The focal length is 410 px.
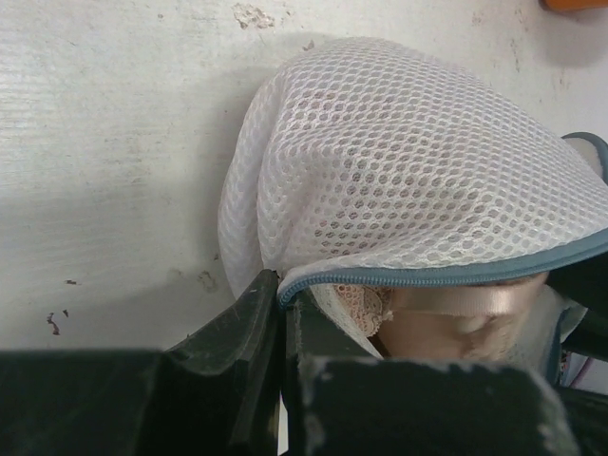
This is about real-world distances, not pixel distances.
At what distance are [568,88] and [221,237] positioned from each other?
1.449ft

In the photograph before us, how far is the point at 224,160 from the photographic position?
0.186 metres

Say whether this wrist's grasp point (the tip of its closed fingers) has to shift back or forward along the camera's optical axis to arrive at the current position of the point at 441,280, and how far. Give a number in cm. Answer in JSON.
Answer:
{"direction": "back", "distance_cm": 3.7}

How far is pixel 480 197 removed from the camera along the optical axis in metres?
0.119

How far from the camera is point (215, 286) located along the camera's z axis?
0.189m

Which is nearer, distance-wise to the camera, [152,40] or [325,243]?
[325,243]

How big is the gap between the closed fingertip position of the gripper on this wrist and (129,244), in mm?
65

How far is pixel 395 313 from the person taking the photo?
0.146 metres

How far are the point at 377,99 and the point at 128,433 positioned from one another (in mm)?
136

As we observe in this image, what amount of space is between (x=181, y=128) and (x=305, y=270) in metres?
0.091

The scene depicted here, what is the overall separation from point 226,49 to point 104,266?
0.106 meters

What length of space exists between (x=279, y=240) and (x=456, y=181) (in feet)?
0.206

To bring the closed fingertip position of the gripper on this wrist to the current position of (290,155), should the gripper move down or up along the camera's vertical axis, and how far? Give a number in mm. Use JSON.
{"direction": "up", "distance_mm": 44}

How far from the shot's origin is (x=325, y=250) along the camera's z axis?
133mm

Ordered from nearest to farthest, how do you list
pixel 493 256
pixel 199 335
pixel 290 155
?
pixel 199 335 → pixel 493 256 → pixel 290 155

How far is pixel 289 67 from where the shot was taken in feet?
0.525

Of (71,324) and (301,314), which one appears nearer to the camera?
(301,314)

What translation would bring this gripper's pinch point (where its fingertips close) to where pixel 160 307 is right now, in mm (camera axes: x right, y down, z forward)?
(-54, 15, 24)

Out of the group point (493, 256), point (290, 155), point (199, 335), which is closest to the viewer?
point (199, 335)

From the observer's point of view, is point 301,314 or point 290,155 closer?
point 301,314

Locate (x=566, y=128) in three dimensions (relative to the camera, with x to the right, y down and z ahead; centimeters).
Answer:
(28.5, -10.8, 44.8)

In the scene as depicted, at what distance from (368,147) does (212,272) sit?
0.310 ft

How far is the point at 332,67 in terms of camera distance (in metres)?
0.155

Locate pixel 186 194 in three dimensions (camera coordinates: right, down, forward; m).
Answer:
(-0.050, -0.014, 0.176)

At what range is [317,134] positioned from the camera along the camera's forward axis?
0.144 metres

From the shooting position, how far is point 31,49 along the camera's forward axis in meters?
0.136

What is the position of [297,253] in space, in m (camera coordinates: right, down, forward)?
(-0.002, 0.008, 0.138)
